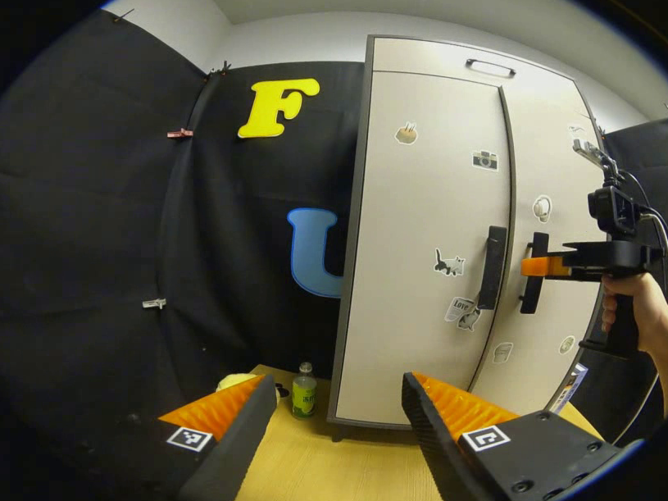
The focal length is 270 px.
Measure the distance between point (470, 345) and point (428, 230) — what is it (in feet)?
0.83

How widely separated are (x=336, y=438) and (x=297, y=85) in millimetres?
1303

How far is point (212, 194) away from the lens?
840 millimetres

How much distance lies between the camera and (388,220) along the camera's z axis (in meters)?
0.41

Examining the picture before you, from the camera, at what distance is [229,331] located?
2.927 feet

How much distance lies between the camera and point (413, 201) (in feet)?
1.33

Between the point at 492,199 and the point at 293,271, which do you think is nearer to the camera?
the point at 492,199

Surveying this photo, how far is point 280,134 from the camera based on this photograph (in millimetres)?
821

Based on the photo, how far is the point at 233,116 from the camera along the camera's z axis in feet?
2.74

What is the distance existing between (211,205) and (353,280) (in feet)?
2.19

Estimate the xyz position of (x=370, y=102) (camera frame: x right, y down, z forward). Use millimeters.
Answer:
(67, -309, 410)

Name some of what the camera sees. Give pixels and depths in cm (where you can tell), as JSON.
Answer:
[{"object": "shoe cabinet", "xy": [420, 284], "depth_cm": 41.1}, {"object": "table", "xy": [338, 480]}]

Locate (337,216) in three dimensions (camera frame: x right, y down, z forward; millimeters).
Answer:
(10, -121, 802)

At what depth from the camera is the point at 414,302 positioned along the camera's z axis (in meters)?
0.41

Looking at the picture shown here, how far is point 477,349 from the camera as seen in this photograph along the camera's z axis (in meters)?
0.40

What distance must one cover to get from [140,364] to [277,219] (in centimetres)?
81.5

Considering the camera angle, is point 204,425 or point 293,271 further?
point 293,271

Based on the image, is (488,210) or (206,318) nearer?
(488,210)
